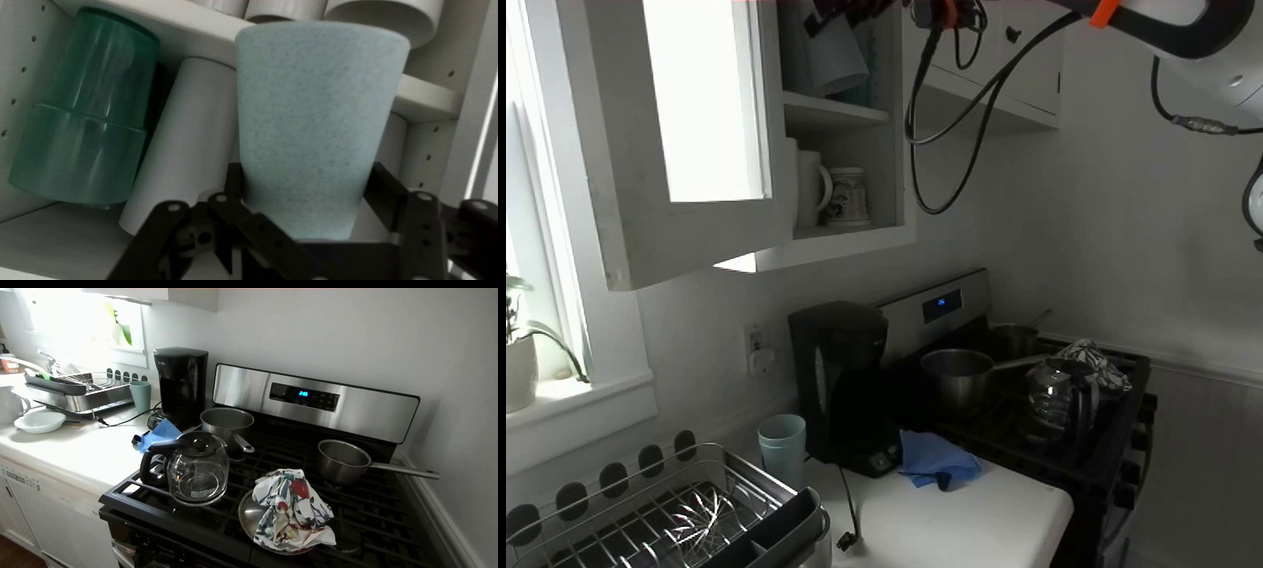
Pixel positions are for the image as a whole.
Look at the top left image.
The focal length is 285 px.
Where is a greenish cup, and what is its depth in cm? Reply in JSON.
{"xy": [319, 124], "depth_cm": 11.9}
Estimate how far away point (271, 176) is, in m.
0.13
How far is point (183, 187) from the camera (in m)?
0.25
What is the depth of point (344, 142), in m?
0.12
